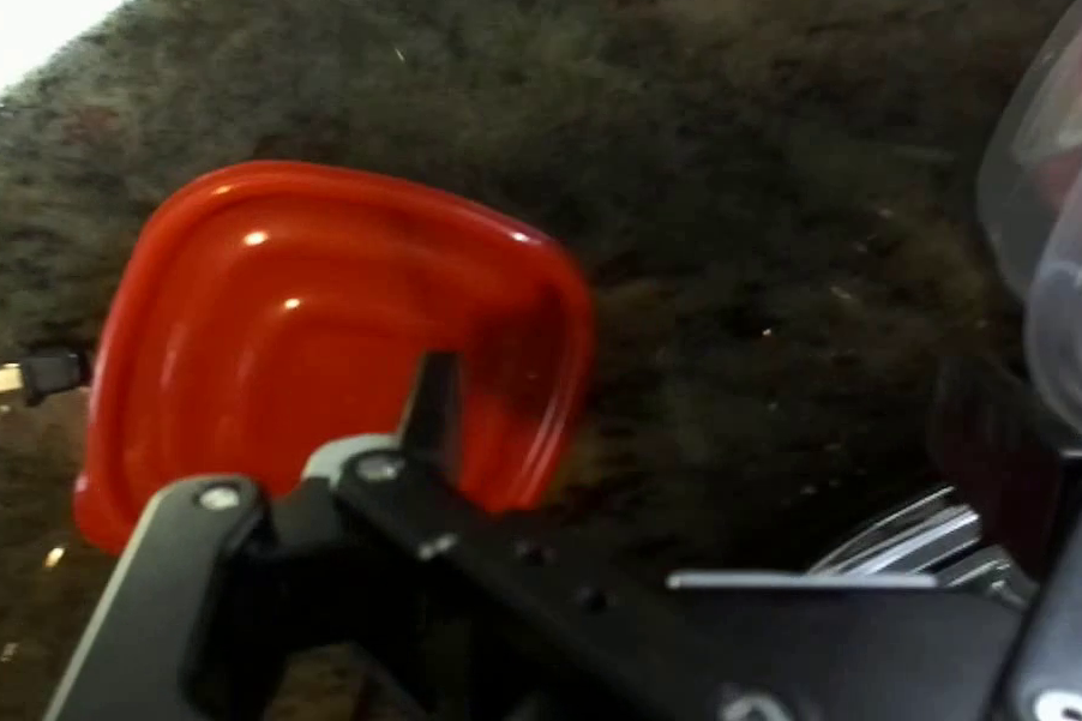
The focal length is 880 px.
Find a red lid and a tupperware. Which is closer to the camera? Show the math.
Red lid: at (270, 324), depth ≈ 28.3 cm
Tupperware: at (1069, 312), depth ≈ 23.7 cm
Comparison: 23.7 < 28.3
Closer: tupperware
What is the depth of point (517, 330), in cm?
30.0
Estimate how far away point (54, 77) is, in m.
0.25
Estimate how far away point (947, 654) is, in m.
0.09
